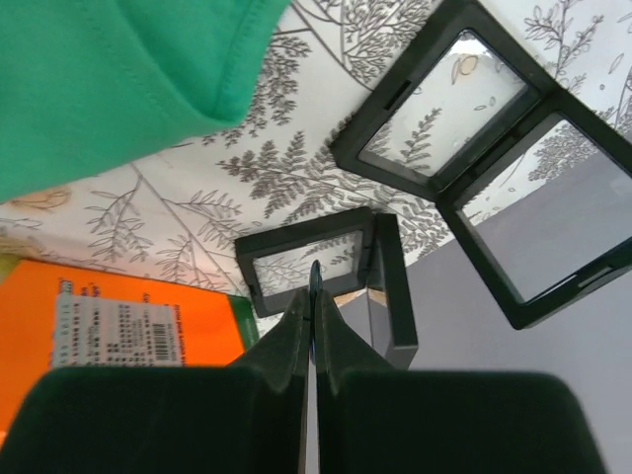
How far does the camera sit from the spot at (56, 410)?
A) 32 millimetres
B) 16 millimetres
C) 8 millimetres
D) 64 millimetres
A)
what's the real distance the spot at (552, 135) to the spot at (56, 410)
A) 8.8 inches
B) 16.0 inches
A)
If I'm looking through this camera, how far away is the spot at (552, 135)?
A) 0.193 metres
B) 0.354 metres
A)
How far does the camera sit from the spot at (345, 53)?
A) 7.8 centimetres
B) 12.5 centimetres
B)
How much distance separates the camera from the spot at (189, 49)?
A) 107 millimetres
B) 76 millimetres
A)
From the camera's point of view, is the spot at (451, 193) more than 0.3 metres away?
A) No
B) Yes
A)
